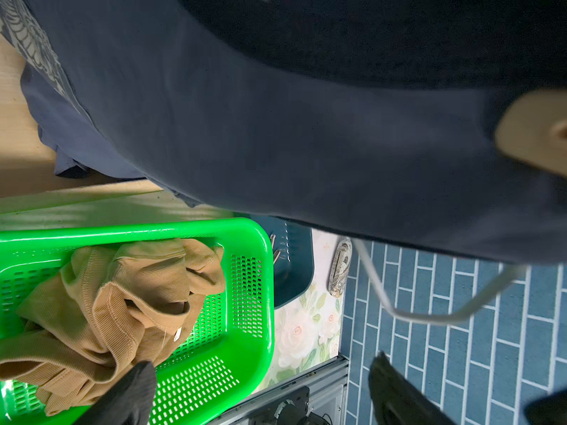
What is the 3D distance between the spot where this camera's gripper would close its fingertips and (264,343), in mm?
337

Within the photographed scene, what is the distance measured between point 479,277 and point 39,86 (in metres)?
0.843

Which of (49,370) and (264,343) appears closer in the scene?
(49,370)

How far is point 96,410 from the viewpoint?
0.057 metres

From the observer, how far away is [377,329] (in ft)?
2.434

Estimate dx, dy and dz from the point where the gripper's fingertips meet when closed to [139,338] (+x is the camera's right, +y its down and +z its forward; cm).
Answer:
(-15.8, 8.0, 16.2)

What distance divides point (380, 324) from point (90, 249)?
2.504ft

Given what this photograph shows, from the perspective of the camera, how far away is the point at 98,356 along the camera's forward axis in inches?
8.92

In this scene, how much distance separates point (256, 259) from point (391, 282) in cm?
51.5

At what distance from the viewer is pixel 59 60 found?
0.404 ft

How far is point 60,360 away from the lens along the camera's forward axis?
203mm

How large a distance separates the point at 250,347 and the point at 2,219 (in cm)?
37.4

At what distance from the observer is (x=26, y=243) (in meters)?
0.188

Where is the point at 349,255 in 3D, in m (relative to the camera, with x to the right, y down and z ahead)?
(0.187, 0.121, 0.704)

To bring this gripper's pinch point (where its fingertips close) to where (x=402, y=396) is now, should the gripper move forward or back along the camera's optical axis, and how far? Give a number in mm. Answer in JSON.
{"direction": "back", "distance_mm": 19}

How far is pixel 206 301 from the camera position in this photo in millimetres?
407

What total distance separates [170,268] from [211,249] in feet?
0.279

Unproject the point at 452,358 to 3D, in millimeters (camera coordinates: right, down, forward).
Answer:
(420, 342, 620)

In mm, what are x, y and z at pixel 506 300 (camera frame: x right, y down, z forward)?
(495, 185, 575)

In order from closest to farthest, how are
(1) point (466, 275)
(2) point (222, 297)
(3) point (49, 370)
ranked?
(3) point (49, 370) → (2) point (222, 297) → (1) point (466, 275)

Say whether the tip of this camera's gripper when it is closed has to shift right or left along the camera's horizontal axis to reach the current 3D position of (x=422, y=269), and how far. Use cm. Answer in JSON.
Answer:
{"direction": "right", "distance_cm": 38.9}

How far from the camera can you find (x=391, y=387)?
3.08 inches

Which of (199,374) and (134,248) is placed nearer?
(134,248)

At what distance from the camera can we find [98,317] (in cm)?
21.7

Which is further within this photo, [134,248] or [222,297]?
[222,297]

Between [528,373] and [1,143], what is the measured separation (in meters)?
0.953

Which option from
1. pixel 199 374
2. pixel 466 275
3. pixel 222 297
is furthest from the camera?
pixel 466 275
